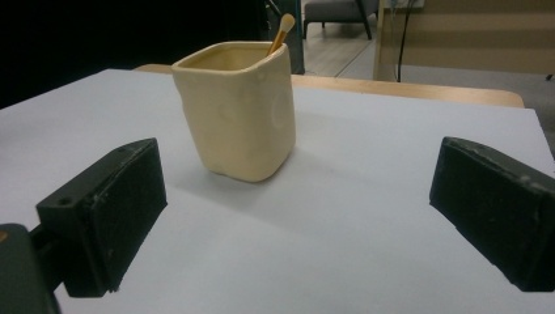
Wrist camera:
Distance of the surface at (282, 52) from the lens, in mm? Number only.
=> 239
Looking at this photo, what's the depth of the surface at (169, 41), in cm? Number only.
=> 144.6
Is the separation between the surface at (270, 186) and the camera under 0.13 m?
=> No
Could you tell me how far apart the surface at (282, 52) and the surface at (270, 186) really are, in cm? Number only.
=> 12.0
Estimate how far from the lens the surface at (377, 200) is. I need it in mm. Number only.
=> 237
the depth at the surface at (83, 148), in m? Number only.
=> 0.371
